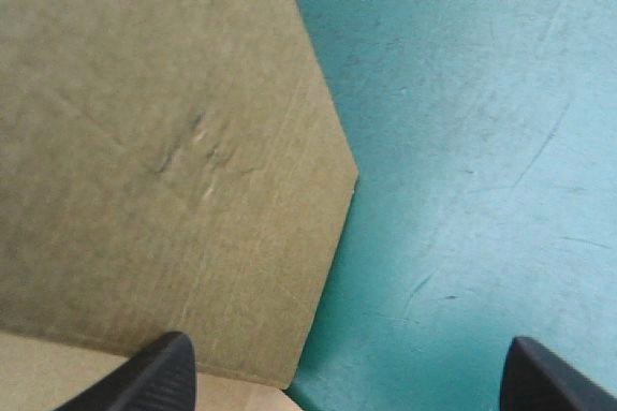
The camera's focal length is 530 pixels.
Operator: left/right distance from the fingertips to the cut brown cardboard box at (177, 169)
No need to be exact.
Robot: Centering the tool tip on the cut brown cardboard box at (177, 169) calls for a sideways translation of 36 mm to the left.
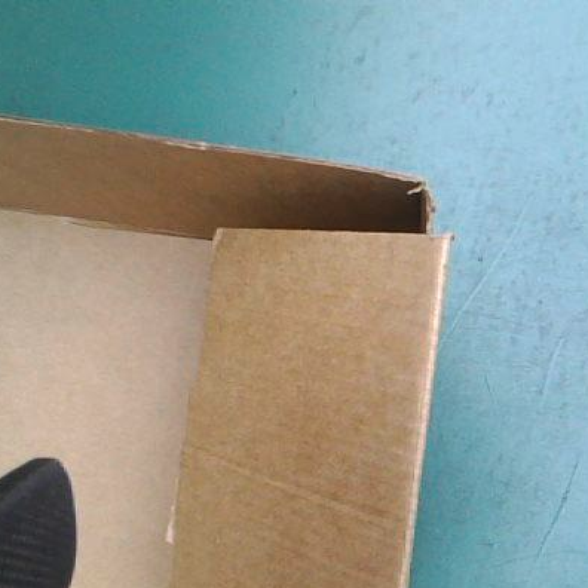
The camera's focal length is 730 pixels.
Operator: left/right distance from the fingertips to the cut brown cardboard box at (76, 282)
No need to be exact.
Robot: Centering the tool tip on the cut brown cardboard box at (76, 282) calls for a sideways translation of 124 mm to the left.
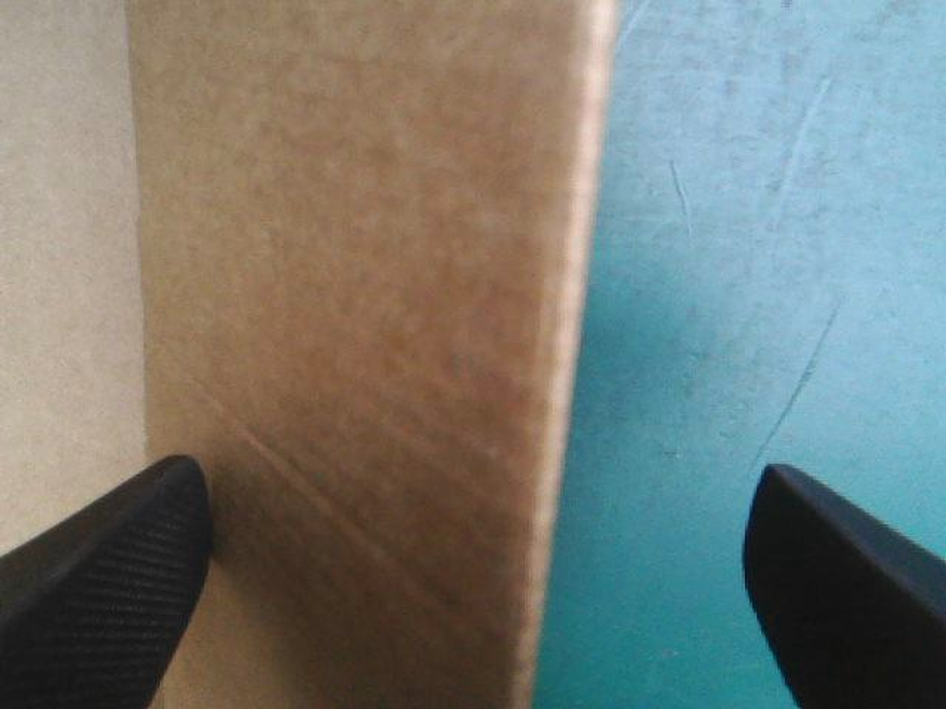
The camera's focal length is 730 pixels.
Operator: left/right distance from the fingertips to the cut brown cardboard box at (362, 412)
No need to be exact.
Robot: Centering the tool tip on the cut brown cardboard box at (362, 412) calls for a sideways translation of 14 mm to the left.
